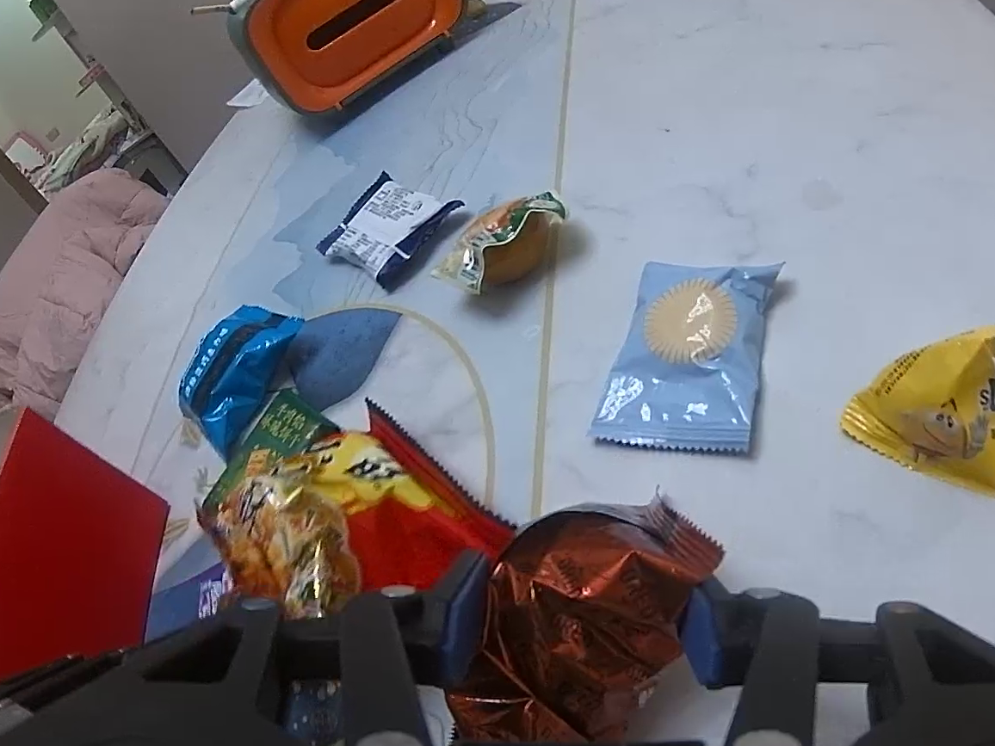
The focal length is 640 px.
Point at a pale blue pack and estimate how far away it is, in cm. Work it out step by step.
Position in the image: (697, 402)
Endpoints: (626, 340), (760, 364)
Span in pixels = √((760 − 626)² + (364 − 340)²) = 136 px
True span ≈ 5.2 cm
Distance from the camera = focal length × true span ÷ span in pixels = 640 × 5.2 ÷ 136 = 24.5 cm
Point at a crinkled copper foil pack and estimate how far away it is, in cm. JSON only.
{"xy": [592, 584], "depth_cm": 12.2}
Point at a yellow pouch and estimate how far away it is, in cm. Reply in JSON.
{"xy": [931, 409], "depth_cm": 17.1}
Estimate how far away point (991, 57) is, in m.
0.288
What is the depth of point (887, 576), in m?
0.179
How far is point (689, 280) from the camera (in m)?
0.245
